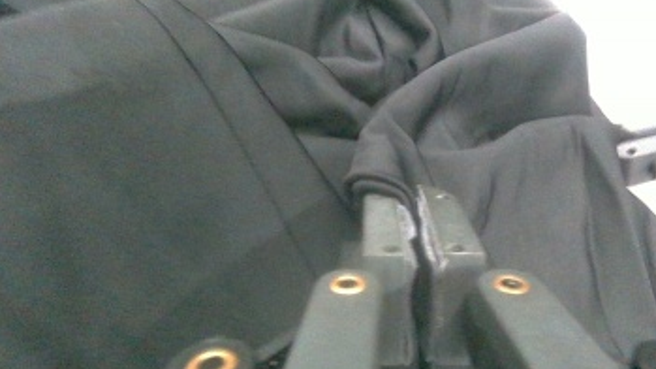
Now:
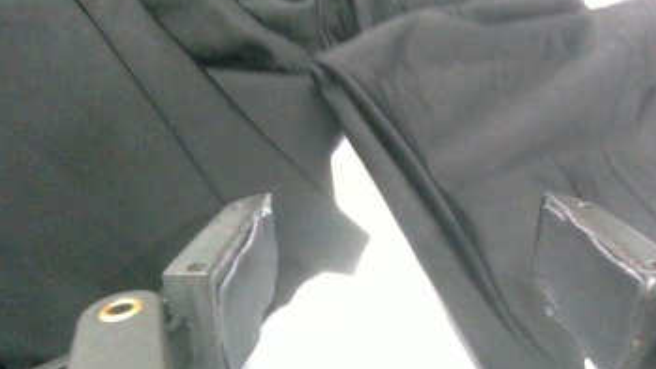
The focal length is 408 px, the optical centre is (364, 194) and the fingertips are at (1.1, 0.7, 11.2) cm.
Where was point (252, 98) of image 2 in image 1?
[334, 167]
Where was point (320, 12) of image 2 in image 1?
[387, 73]
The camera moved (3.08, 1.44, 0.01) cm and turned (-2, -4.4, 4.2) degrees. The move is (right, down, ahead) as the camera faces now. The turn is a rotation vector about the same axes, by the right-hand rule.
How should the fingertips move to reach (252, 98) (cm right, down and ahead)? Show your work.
Match in image 1: (334, 167)
Lens distortion: small
Without the rotation = (334, 167) rotated by (2, 4.4, -4.2) degrees = (363, 154)
Shift in x = 363 - 252 = 111 px
Pixels from centre = 363 - 364 = -1 px
Depth = (focal length * move right - pixels from centre * move ahead) / shift = (408 * 3.08 - (-1) * 0.01) / 111 = (1256.64 - (-0.01)) / 111 = 1256.65 / 111 = 11.3 cm
Right of the camera = (x - centre x) * depth / focal length = (252 - 364) * 11.3 / 408 = -3.1 cm
Down from the camera = (y - centre y) * depth / focal length = (98 - 194) * 11.3 / 408 = -2.7 cm
Offset = (right, down, depth) - fingertips = (-3.1, -2.7, 11.3) - (1.1, 0.7, 11.2) = (-4.2, -3.4, 0.1) cm
If I closed now, would that point be between the fingertips? no
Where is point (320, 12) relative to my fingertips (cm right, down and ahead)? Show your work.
Match in image 1: (387, 73)
Lens distortion: small
Without the rotation = (387, 73) rotated by (2, 4.4, -4.2) degrees = (409, 54)
Shift in x = 409 - 320 = 89 px
Pixels from centre = 409 - 364 = 45 px
Depth = (focal length * move right - pixels from centre * move ahead) / shift = (408 * 3.08 - 45 * 0.01) / 89 = (1256.64 - 0.45) / 89 = 1256.19 / 89 = 14.1 cm
Right of the camera = (x - centre x) * depth / focal length = (320 - 364) * 14.1 / 408 = -1.5 cm
Down from the camera = (y - centre y) * depth / focal length = (12 - 194) * 14.1 / 408 = -6.3 cm
Offset = (right, down, depth) - fingertips = (-1.5, -6.3, 14.1) - (1.1, 0.7, 11.2) = (-2.6, -7.0, 2.9) cm
If I closed now, would that point be between the fingertips? no
